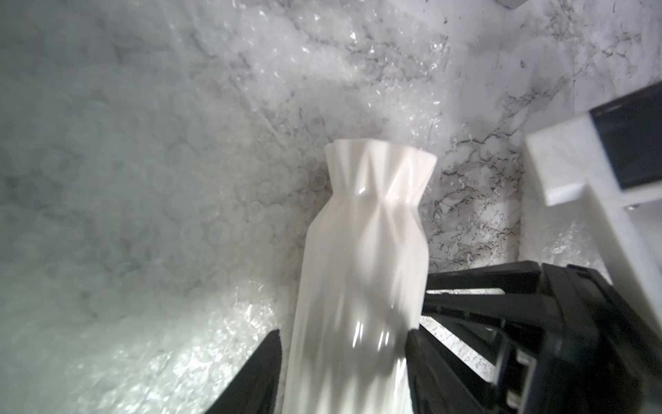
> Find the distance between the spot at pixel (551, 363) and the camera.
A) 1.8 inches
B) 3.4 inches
B) 3.4 inches
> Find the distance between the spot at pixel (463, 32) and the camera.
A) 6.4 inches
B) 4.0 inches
A) 6.4 inches
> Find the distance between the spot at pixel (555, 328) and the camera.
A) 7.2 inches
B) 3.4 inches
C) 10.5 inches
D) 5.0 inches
B) 3.4 inches
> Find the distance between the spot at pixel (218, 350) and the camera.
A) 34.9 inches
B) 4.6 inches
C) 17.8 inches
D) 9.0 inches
B) 4.6 inches
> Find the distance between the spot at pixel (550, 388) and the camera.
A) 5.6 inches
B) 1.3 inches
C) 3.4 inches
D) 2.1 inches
C) 3.4 inches
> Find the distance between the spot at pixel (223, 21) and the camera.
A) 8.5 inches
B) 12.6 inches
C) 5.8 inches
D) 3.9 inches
D) 3.9 inches
